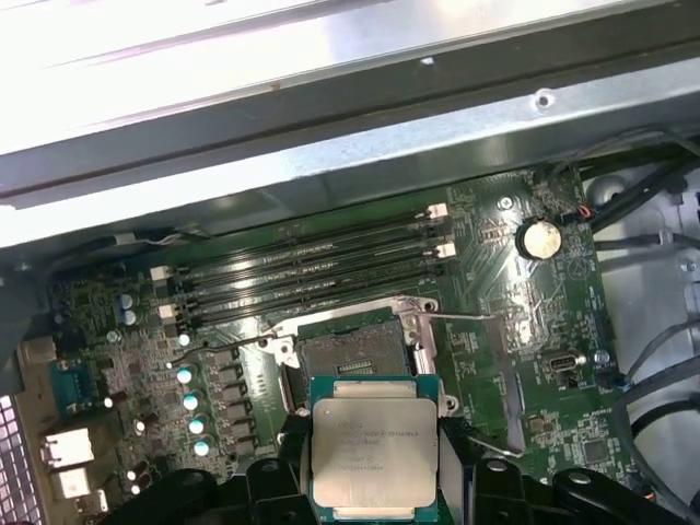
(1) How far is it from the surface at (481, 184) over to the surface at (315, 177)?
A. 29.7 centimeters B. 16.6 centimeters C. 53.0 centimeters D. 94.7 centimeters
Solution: B. 16.6 centimeters
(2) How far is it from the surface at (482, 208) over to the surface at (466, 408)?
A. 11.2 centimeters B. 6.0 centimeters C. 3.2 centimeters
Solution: A. 11.2 centimeters
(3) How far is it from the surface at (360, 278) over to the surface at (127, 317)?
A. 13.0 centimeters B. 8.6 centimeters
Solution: A. 13.0 centimeters
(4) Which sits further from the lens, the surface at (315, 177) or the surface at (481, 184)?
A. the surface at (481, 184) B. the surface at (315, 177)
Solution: A. the surface at (481, 184)
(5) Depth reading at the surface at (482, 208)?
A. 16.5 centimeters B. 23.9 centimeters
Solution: B. 23.9 centimeters
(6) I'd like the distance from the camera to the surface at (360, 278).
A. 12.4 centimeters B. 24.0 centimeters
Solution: B. 24.0 centimeters
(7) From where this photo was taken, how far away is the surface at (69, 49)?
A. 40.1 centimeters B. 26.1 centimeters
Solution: B. 26.1 centimeters
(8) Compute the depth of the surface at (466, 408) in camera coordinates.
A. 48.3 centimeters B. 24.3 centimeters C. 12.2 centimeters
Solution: B. 24.3 centimeters
